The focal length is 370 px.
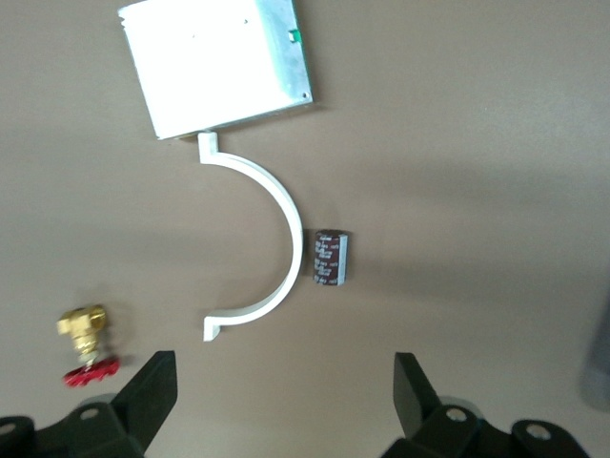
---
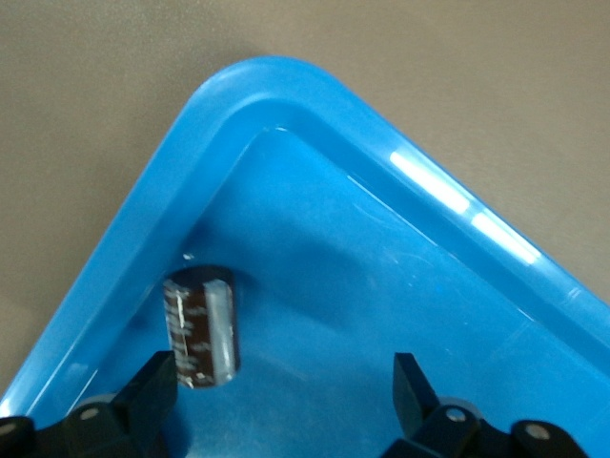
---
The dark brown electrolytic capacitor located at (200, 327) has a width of 1.0 inches.
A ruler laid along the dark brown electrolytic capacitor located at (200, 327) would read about 2.0 inches.
